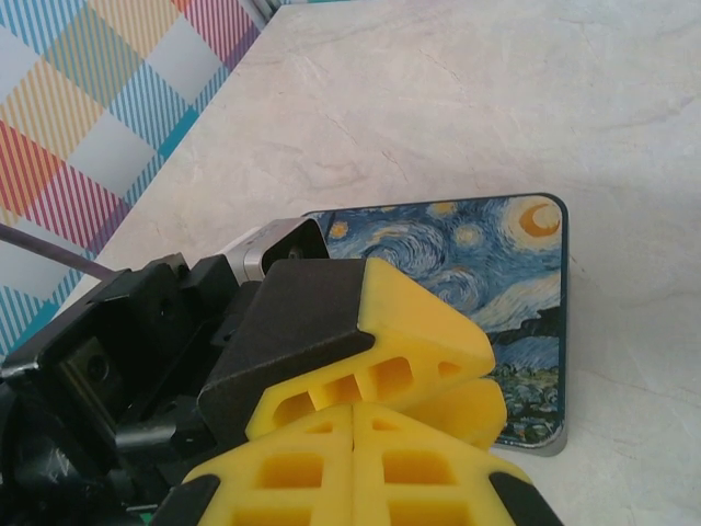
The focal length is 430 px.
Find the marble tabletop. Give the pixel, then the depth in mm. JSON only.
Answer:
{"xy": [460, 99], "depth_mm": 387}

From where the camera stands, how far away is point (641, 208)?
274mm

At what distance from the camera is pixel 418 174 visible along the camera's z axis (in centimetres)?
37.0

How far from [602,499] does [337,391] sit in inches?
8.09

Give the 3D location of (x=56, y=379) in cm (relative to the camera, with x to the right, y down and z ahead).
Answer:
(-6.0, 2.4, 8.9)

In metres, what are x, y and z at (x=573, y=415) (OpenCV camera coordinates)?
(0.129, 0.086, 0.241)

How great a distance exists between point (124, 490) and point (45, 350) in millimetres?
40

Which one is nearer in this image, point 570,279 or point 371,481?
point 371,481

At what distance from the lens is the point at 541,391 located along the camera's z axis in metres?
0.187

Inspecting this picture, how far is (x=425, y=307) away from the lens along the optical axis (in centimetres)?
10.6

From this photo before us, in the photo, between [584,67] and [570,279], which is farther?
[584,67]

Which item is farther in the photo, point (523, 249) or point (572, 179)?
point (572, 179)

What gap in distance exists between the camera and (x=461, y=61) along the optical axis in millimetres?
408

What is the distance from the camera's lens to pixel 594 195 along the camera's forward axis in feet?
0.958

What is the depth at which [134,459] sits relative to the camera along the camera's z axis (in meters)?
0.094

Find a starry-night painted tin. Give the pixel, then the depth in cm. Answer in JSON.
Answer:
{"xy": [515, 275], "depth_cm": 21.4}

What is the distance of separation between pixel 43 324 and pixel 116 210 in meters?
0.188

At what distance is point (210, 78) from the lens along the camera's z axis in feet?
2.179

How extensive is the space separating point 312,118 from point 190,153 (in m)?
0.189
